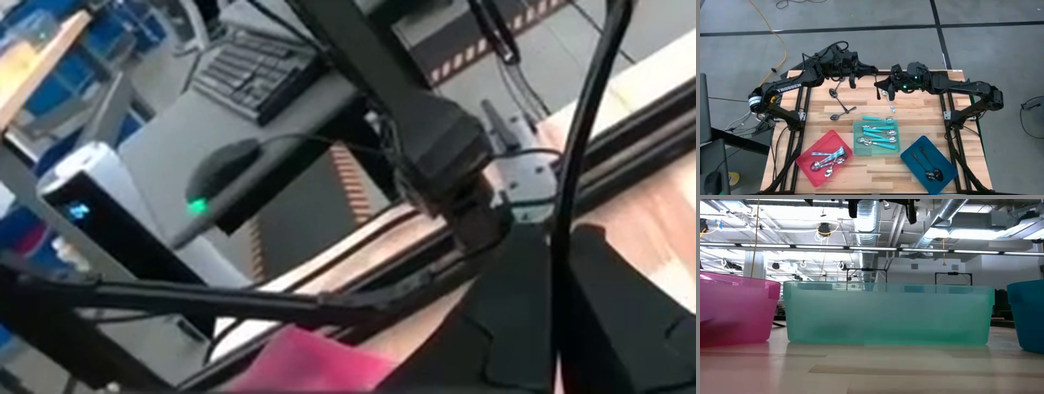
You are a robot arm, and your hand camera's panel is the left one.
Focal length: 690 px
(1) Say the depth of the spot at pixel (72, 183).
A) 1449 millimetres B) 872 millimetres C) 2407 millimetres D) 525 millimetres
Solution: A)
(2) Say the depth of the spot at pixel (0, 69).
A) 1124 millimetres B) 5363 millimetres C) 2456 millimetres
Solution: C)
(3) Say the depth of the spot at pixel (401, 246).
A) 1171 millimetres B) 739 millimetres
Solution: B)
